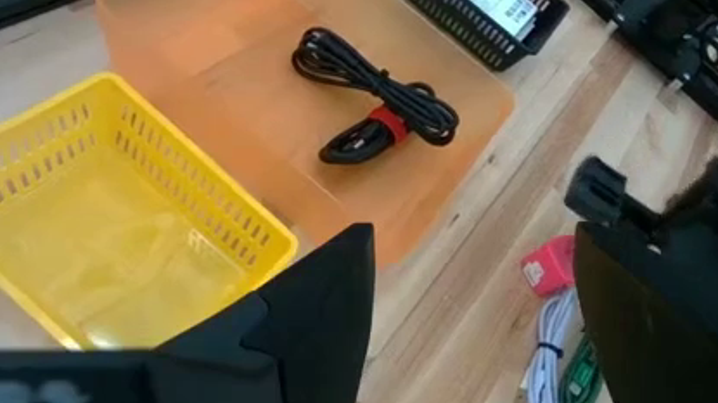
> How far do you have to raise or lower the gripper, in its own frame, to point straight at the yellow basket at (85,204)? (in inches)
down 3.4 in
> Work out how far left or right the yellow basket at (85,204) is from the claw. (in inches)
left 8.4 in
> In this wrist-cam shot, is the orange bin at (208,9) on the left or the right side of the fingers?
left
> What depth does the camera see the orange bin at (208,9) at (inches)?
17.3 in
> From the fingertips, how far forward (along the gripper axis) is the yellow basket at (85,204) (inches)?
7.8 in
